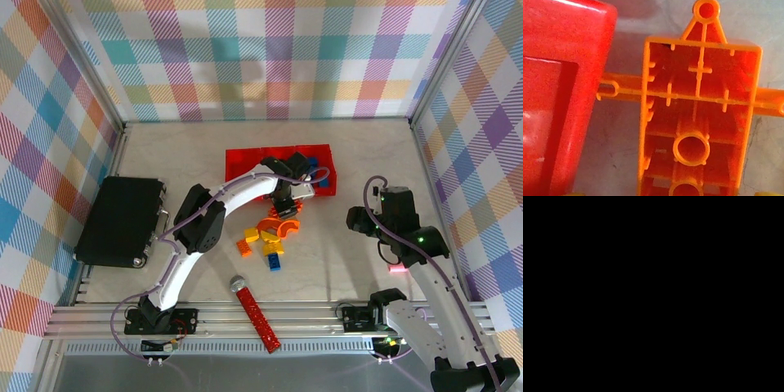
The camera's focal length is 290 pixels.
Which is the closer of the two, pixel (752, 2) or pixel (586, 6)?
Pixel (586, 6)

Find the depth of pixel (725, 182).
92 millimetres

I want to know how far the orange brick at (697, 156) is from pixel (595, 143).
47 millimetres

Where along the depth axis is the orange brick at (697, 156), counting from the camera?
88 millimetres

